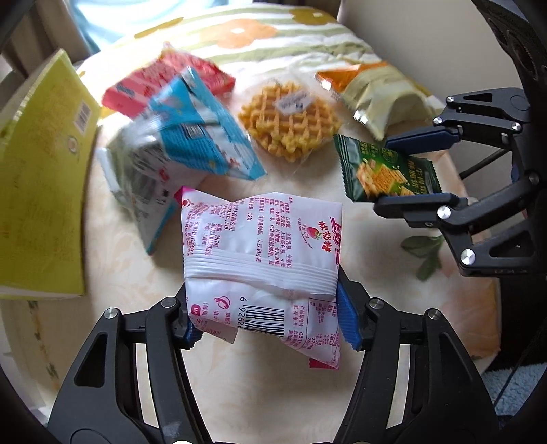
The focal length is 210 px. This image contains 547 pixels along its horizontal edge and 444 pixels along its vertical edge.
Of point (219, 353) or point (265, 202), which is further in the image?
point (219, 353)

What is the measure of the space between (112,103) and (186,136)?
131 mm

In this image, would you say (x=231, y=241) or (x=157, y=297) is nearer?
(x=231, y=241)

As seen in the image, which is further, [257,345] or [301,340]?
[257,345]

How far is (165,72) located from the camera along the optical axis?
155 millimetres

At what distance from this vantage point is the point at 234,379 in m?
0.126

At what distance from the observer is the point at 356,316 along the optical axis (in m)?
0.071

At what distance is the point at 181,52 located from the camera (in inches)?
6.57

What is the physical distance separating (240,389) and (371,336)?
0.133 m

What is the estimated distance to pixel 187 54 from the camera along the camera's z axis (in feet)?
0.566

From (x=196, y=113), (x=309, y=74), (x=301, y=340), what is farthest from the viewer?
(x=309, y=74)

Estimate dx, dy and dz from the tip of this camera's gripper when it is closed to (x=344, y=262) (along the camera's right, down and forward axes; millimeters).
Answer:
(59, 8, 32)

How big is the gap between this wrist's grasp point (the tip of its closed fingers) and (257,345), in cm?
7.1

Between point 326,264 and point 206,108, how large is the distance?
13.4 cm

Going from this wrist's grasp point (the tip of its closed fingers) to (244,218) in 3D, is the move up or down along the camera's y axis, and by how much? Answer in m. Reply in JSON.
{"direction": "up", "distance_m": 0.031}

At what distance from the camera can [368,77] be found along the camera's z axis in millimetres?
179

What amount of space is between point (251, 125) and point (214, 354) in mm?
202

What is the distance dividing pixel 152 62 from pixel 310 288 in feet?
0.788

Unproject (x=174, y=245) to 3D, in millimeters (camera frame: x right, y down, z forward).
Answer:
(-82, 29, 160)

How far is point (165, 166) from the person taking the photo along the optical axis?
127mm

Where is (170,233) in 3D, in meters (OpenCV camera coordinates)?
(-0.087, 0.019, 0.163)

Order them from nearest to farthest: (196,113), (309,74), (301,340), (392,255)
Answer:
(301,340) < (196,113) < (392,255) < (309,74)

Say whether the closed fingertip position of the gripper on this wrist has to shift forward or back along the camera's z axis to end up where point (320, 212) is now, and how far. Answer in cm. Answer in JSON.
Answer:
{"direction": "back", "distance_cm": 2.6}

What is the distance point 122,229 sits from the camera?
0.527 feet

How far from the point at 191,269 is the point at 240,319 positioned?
0.091 ft

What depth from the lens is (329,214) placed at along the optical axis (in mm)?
106

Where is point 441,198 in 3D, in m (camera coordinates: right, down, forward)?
(0.093, -0.006, 0.089)
